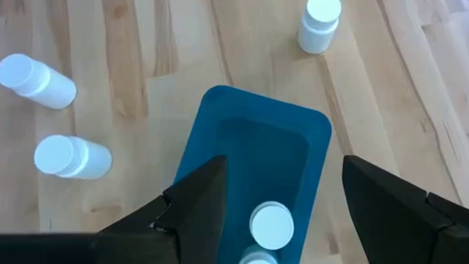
If I put my fingers on the left side of the white bottle at [26, 75], from the camera's view, are they between the white bottle at [26, 75] and the round cap at [271, 220]?
[A] yes
[B] no

[B] no

Suppose a straight sweep across the picture passes the round cap at [271, 220] and then the white bottle at [26, 75]. Does it end on the right or left side?
[A] right
[B] left

[B] left

